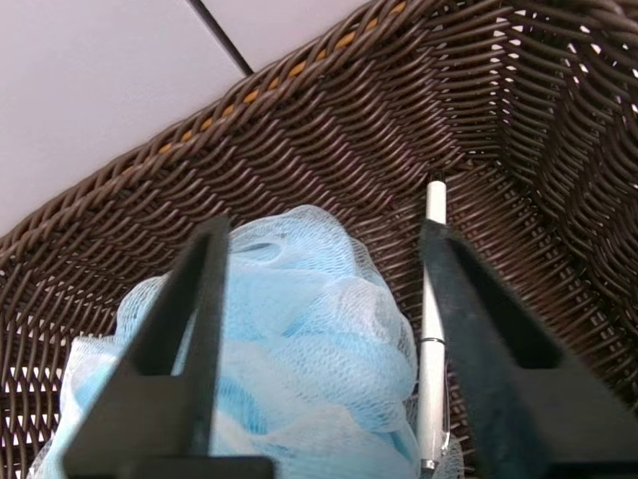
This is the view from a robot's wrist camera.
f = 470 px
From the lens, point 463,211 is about 23.6 cm away.
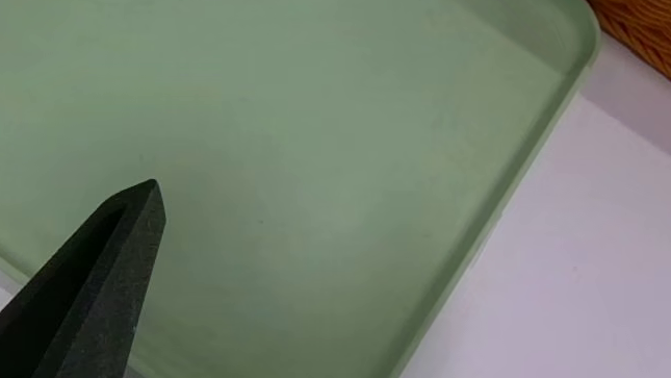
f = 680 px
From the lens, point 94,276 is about 9.3 cm away.
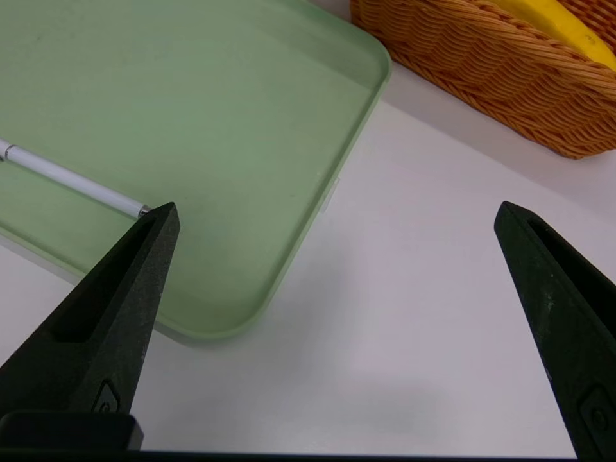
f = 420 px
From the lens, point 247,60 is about 30.5 cm away.
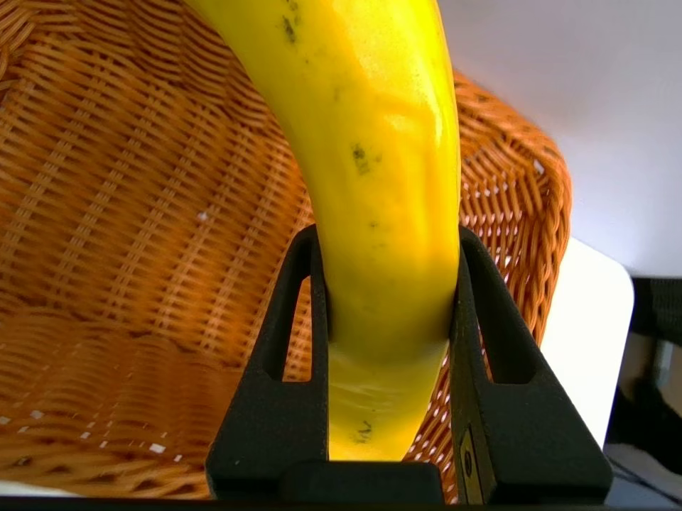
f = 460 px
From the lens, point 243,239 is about 23.9 cm away.
